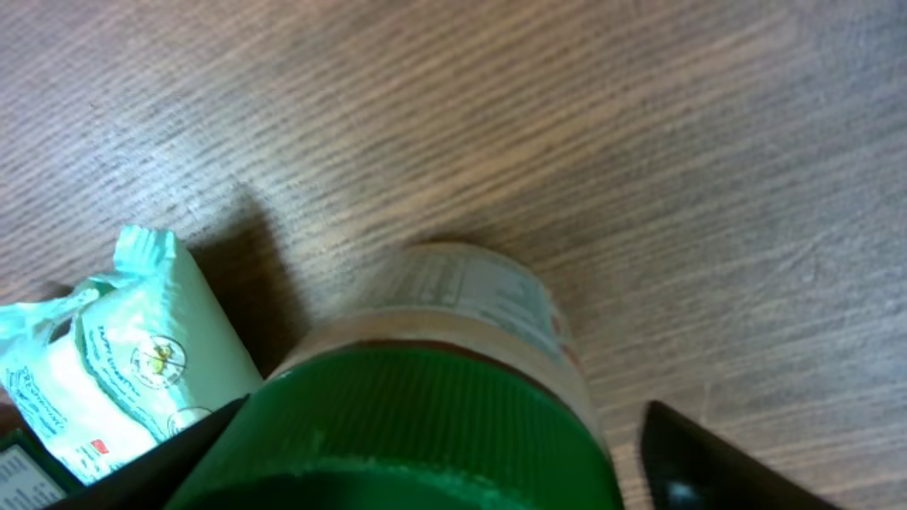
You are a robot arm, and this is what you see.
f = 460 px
the teal foil packet in-plane end effector correction (inches; use signs: + is right and up): -3, 0
